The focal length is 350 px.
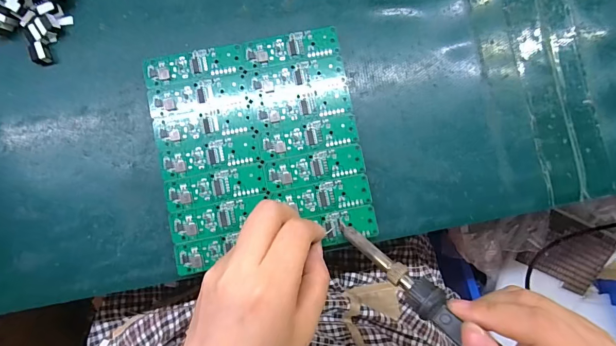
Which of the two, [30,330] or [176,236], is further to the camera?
[30,330]

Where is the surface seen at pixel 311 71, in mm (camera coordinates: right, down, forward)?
(2, -71, 249)

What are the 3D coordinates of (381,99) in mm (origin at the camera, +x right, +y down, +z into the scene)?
(54, -54, 262)

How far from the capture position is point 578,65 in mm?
263

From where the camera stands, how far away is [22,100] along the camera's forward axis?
0.253 m

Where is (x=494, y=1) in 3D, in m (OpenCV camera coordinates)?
(0.140, -0.129, 0.266)

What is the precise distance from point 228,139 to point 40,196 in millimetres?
137

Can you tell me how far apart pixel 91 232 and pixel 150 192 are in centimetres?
4.8

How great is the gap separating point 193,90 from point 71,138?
3.76 inches

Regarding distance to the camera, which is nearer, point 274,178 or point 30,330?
point 274,178

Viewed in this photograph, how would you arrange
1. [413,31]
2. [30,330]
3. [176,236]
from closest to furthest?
1. [176,236]
2. [413,31]
3. [30,330]

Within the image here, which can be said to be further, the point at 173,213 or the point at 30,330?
the point at 30,330

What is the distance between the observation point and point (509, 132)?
10.25 inches

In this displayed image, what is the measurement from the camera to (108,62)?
10.17 inches

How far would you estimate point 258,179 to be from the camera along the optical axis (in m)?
0.244

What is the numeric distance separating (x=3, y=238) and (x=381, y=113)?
0.279 metres

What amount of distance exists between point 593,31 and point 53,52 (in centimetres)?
39.8

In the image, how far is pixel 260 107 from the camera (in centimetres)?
24.7

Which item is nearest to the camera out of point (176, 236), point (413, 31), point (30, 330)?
point (176, 236)

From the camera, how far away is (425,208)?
0.844 ft

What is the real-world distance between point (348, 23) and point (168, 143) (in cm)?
15.7

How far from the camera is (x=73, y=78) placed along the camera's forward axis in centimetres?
25.8

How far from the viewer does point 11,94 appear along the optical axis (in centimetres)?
25.3
